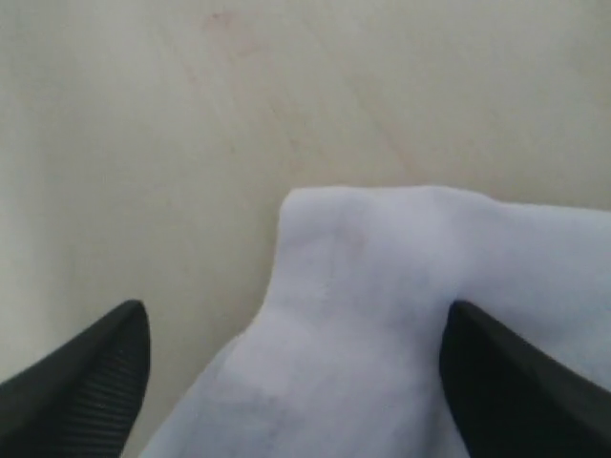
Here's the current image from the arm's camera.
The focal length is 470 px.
camera depth of the surface at (485, 437): 10.1 cm
spatial distance the surface at (317, 246) to the surface at (207, 64): 8.0 cm
far object the surface at (501, 369) vs the surface at (407, 110): The surface at (407, 110)
